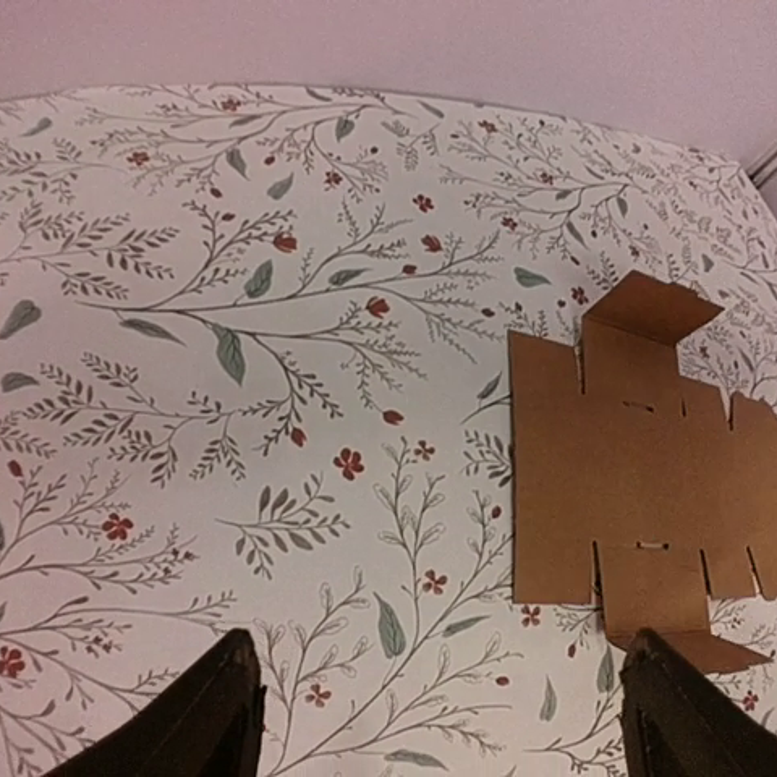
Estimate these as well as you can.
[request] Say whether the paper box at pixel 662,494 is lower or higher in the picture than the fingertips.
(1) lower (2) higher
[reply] (2) higher
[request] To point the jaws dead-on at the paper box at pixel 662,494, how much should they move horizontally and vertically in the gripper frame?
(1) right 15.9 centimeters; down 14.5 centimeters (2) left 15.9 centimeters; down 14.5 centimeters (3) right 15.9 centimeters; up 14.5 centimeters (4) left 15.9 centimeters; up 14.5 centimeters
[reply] (1) right 15.9 centimeters; down 14.5 centimeters
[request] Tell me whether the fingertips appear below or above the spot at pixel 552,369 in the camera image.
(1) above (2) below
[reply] (2) below
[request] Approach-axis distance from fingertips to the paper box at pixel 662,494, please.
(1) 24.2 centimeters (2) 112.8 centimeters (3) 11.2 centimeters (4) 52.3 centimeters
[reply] (1) 24.2 centimeters
